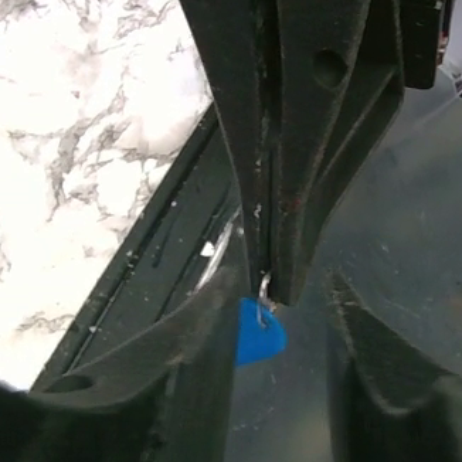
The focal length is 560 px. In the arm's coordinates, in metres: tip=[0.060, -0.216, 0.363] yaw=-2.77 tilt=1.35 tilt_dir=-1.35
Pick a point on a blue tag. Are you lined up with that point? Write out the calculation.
Blue tag: pixel (261, 342)
Where the gripper would land if lowered vertically: (35, 396)
Offset right in the image ~ 0.011 m
Offset up in the image ~ -0.010 m, ignoring height (the point only appears above the landing spot because of the viewpoint)
Image right, in the arm's axes = (cos(yaw), sin(yaw)) = (cos(-2.77), sin(-2.77)) = (-0.932, -0.363)
Image up, in the arm's axes = (-sin(yaw), cos(yaw)) = (0.363, -0.932)
Move = offset right * image right + offset up * image up = 0.011 * (-0.932, -0.363) + (-0.010) * (0.363, -0.932) = (-0.014, 0.005) m
Target = tip + move = (0.060, -0.216) + (-0.014, 0.005) = (0.046, -0.211) m
Length of the move = sqrt((-0.014)**2 + 0.005**2) = 0.015 m
Lined up (within 0.02 m)? 0.015 < 0.02, so yes
